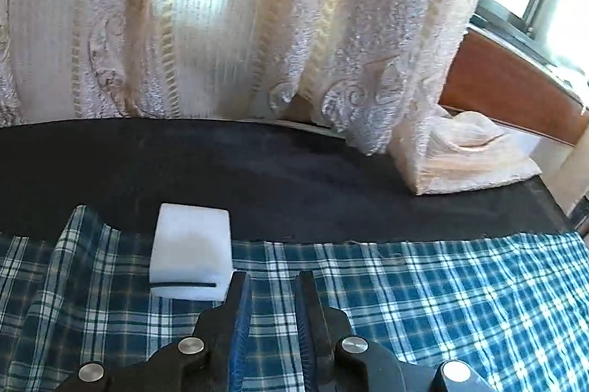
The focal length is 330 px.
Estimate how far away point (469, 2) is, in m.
0.176
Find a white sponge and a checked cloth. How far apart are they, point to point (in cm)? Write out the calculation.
White sponge: at (191, 250), depth: about 18.1 cm
Checked cloth: at (77, 304), depth: about 15.8 cm
Difference in the image plane: about 7.3 cm
Depth difference = 18.1 - 15.8 = 2.3 cm
Total distance = sqrt(difference in the image plane^2 + depth difference^2) = sqrt(7.3^2 + 2.3^2) = 7.7 cm
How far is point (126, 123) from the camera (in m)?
0.272
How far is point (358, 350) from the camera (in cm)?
7.6
